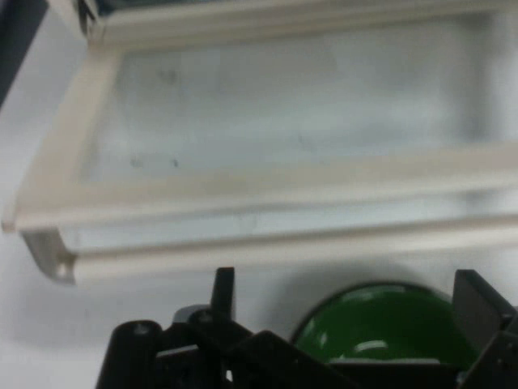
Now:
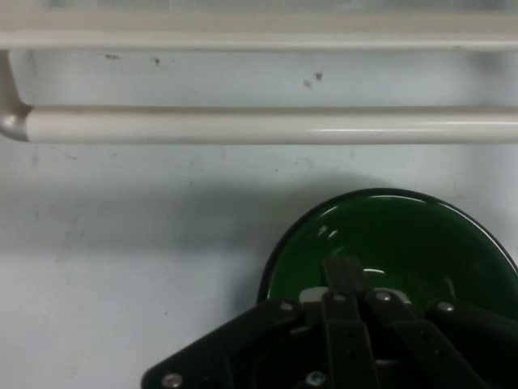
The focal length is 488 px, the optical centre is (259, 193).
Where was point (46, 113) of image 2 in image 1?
[89, 260]
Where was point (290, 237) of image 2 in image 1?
[299, 339]
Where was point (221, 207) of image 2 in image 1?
[241, 295]
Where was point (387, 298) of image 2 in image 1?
on the gripper
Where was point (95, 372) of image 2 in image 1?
out of view
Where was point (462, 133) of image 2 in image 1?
[436, 248]
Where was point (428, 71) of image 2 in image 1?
[418, 150]
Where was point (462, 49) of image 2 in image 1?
[424, 194]
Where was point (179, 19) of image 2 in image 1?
[189, 184]
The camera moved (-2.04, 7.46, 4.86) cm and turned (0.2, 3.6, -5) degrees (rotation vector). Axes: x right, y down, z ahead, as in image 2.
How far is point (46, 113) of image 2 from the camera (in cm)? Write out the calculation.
Same point in image 1: (89, 260)
Lens distortion: small
Without the rotation = (89, 260) rotated by (-0.2, -3.6, 5) degrees = (48, 247)
Disparity in y = 247 - 113 = 134 px
Pixels from centre = 247 - 193 = 54 px
Depth = (focal length × move down - pixels from centre × move ahead) / disparity = (488 × 7.46 - 54 × 4.86) / 134 = (3640.48 - 262.44) / 134 = 3378.04 / 134 = 25.2 cm
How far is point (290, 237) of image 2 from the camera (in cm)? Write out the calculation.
Same point in image 1: (299, 339)
Lens distortion: small
Without the rotation = (299, 339) rotated by (-0.2, -3.6, 5) degrees = (255, 342)
Disparity in y = 342 - 237 = 105 px
Pixels from centre = 342 - 193 = 149 px
Depth = (focal length × move down - pixels from centre × move ahead) / disparity = (488 × 7.46 - 149 × 4.86) / 105 = (3640.48 - 724.14) / 105 = 2916.34 / 105 = 27.8 cm
